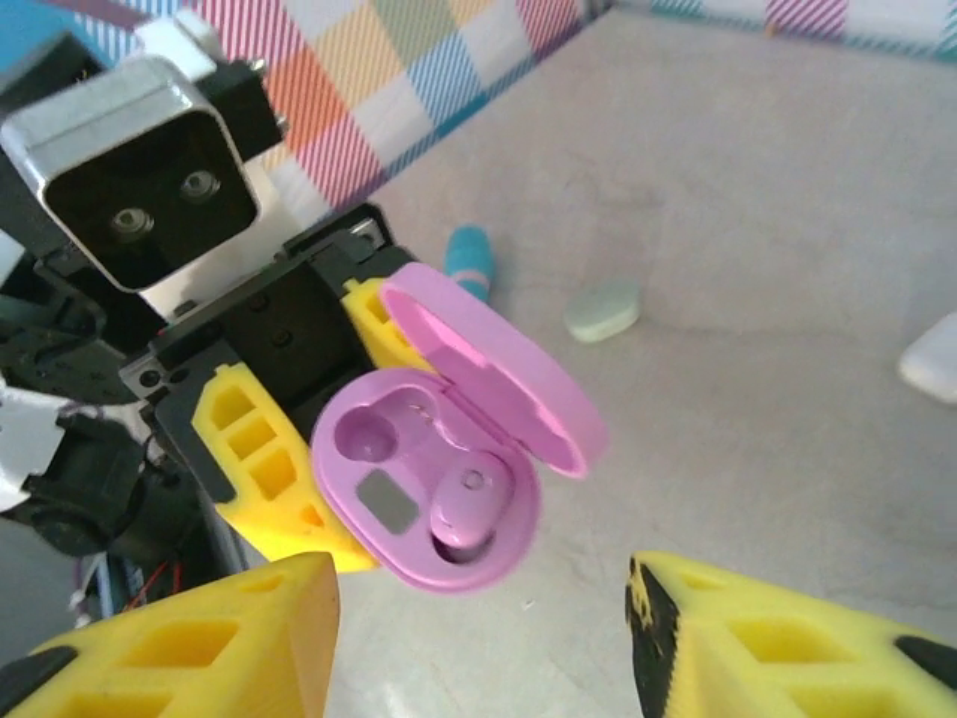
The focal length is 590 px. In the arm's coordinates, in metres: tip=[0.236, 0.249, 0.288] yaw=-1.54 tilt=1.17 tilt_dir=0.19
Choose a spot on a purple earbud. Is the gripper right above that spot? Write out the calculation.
Purple earbud: at (467, 521)
Going straight down, the gripper lands: below the picture
Error right in the picture ≈ -0.010 m
Error up in the picture ≈ 0.020 m
Picture right, in the arm's axes = (cos(yaw), sin(yaw)) = (cos(-1.54), sin(-1.54)) = (0.031, -1.000)
Picture up, in the arm's axes = (-sin(yaw), cos(yaw)) = (1.000, 0.031)
Move = error right · picture right + error up · picture up = -0.010 · (0.031, -1.000) + 0.020 · (1.000, 0.031) = (0.020, 0.011) m
Goal = tip + move = (0.236, 0.249) + (0.020, 0.011) = (0.256, 0.260) m
Length of the move = √(0.020² + 0.011²) = 0.023 m
Lined up (within 0.02 m)? 0.023 ≥ 0.02, so no
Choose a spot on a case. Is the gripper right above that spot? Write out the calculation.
Case: at (434, 501)
Going straight down, the gripper lands: below the picture
Error right in the picture ≈ -0.016 m
Error up in the picture ≈ 0.025 m
Picture right, in the arm's axes = (cos(yaw), sin(yaw)) = (cos(-1.54), sin(-1.54)) = (0.031, -1.000)
Picture up, in the arm's axes = (-sin(yaw), cos(yaw)) = (1.000, 0.031)
Move = error right · picture right + error up · picture up = -0.016 · (0.031, -1.000) + 0.025 · (1.000, 0.031) = (0.025, 0.017) m
Goal = tip + move = (0.236, 0.249) + (0.025, 0.017) = (0.261, 0.266) m
Length of the move = √(0.025² + 0.017²) = 0.030 m
Lined up (within 0.02 m)? 0.030 ≥ 0.02, so no
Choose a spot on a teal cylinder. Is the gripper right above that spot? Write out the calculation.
Teal cylinder: at (470, 258)
Going straight down, the gripper lands: below the picture
Error right in the picture ≈ -0.092 m
Error up in the picture ≈ 0.366 m
Picture right, in the arm's axes = (cos(yaw), sin(yaw)) = (cos(-1.54), sin(-1.54)) = (0.031, -1.000)
Picture up, in the arm's axes = (-sin(yaw), cos(yaw)) = (1.000, 0.031)
Move = error right · picture right + error up · picture up = -0.092 · (0.031, -1.000) + 0.366 · (1.000, 0.031) = (0.363, 0.103) m
Goal = tip + move = (0.236, 0.249) + (0.363, 0.103) = (0.599, 0.352) m
Length of the move = √(0.363² + 0.103²) = 0.377 m
Lined up (within 0.02 m)? 0.377 ≥ 0.02, so no
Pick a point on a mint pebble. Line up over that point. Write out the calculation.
Mint pebble: at (603, 310)
Going straight down, the gripper lands: below the picture
Error right in the picture ≈ 0.012 m
Error up in the picture ≈ 0.279 m
Picture right, in the arm's axes = (cos(yaw), sin(yaw)) = (cos(-1.54), sin(-1.54)) = (0.031, -1.000)
Picture up, in the arm's axes = (-sin(yaw), cos(yaw)) = (1.000, 0.031)
Move = error right · picture right + error up · picture up = 0.012 · (0.031, -1.000) + 0.279 · (1.000, 0.031) = (0.279, -0.003) m
Goal = tip + move = (0.236, 0.249) + (0.279, -0.003) = (0.515, 0.246) m
Length of the move = √(0.279² + (-0.003)²) = 0.279 m
Already lined up (within 0.02 m)? 0.279 ≥ 0.02, so no
